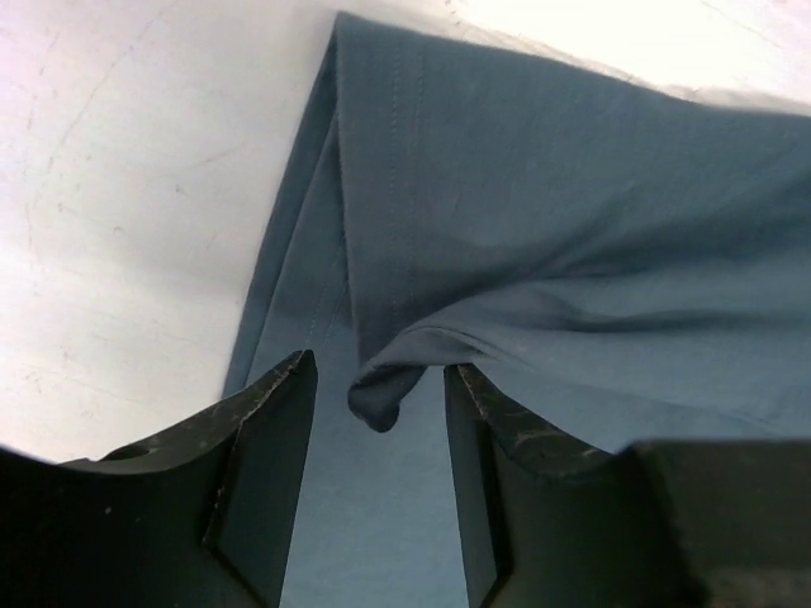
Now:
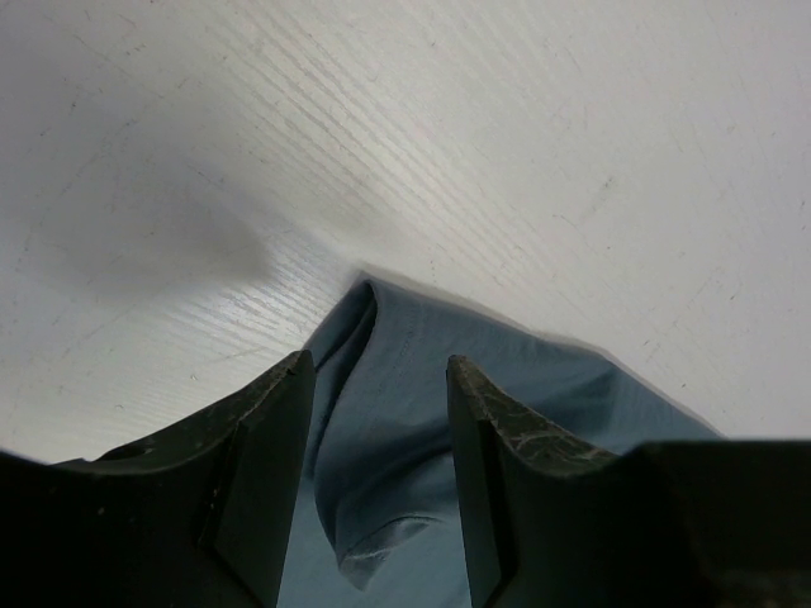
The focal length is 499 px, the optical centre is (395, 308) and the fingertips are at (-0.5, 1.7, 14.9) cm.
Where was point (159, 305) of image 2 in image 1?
[115, 96]
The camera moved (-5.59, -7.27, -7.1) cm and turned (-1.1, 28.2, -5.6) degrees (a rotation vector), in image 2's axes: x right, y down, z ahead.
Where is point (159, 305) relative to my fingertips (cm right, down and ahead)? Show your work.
Same point in image 1: (115, 96)
Lens distortion: small
With the camera's turn undone = (115, 96) rotated by (1.1, -28.2, 5.6) degrees = (-348, -107)
Disparity in x = -348 - 159 = -507 px
Pixels from centre = -348 - 395 = -743 px
Depth = (focal length * move right - pixels from centre * move ahead) / disparity = (499 * (-5.59) - (-743) * (-7.1)) / (-507) = (-2789.41 - 5275.3) / (-507) = -8064.71 / (-507) = 15.9 cm
Right of the camera = (x - centre x) * depth / focal length = (159 - 395) * 15.9 / 499 = -7.5 cm
Down from the camera = (y - centre y) * depth / focal length = (305 - 308) * 15.9 / 499 = -0.1 cm
From the fingertips = (right, down, depth) - fingertips = (-7.5, -0.1, 15.9) - (-0.5, 1.7, 14.9) = (-7.0, -1.8, 1.0) cm
Between the fingers? no
